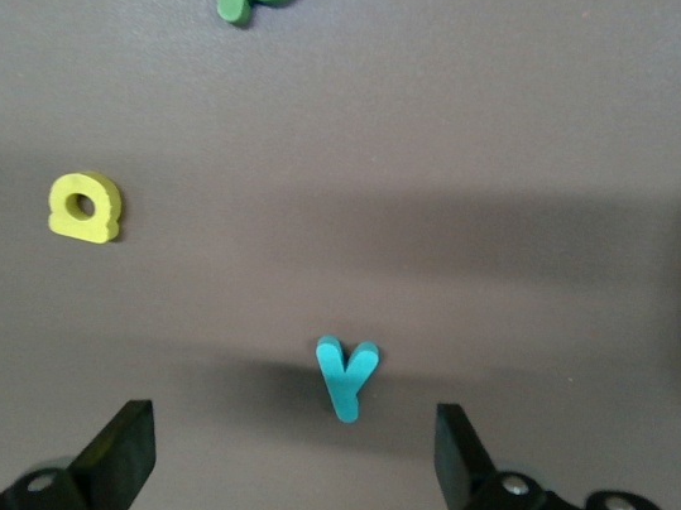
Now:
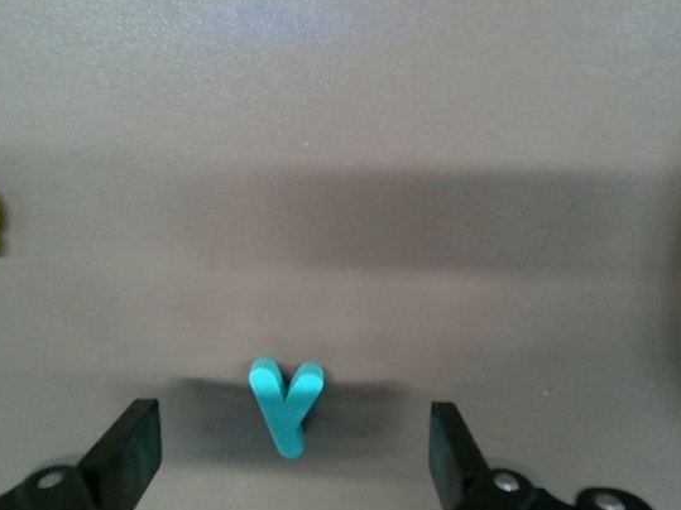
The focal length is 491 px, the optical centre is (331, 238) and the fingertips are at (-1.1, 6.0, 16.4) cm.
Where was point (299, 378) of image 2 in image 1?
[358, 355]
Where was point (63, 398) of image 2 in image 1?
[159, 362]
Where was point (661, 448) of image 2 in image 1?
[675, 437]
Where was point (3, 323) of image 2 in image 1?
[116, 297]
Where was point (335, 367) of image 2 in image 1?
[388, 347]
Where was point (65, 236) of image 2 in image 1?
[171, 227]
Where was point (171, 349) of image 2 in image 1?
[251, 324]
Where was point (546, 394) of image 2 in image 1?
[571, 380]
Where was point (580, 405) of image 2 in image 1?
[601, 393]
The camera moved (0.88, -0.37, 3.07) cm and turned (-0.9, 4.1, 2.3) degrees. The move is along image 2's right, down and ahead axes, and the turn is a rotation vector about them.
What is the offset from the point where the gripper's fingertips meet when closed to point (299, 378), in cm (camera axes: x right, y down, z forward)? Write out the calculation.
In image 1: (358, 355)
Lens distortion: small
Corrected for the turn = (358, 355) rotated by (0.9, -4.1, -2.3) degrees = (327, 346)
Disparity in y = 346 - 378 = -32 px
Pixels from centre = 346 - 238 = 108 px
Depth = (focal length * move down - pixels from centre * move ahead) / disparity = (491 * (-0.37) - 108 * 3.07) / (-32) = (-181.67 - 331.56) / (-32) = -513.23 / (-32) = 16.0 cm
Right of the camera = (x - centre x) * depth / focal length = (299 - 331) * 16.0 / 491 = -1.0 cm
Down from the camera = (y - centre y) * depth / focal length = (378 - 238) * 16.0 / 491 = 4.6 cm
From the fingertips = (right, down, depth) - fingertips = (-1.0, 4.6, 16.0) - (-1.1, 6.0, 16.4) = (0.1, -1.4, -0.4) cm
Would closing now pinch that exact spot? maybe
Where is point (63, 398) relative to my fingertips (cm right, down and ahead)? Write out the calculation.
In image 1: (159, 362)
Lens distortion: small
Corrected for the turn = (159, 362) rotated by (0.9, -4.1, -2.3) degrees = (124, 365)
Disparity in x = 124 - 63 = 61 px
Pixels from centre = 124 - 331 = -207 px
Depth = (focal length * move right - pixels from centre * move ahead) / disparity = (491 * 0.88 - (-207) * 3.07) / 61 = (432.08 - (-635.49)) / 61 = 1067.57 / 61 = 17.5 cm
Right of the camera: about -9.7 cm
Down from the camera: about 5.8 cm
From the fingertips = (right, down, depth) - fingertips = (-9.7, 5.8, 17.5) - (-1.1, 6.0, 16.4) = (-8.6, -0.2, 1.1) cm
Would closing now pinch that exact spot? no
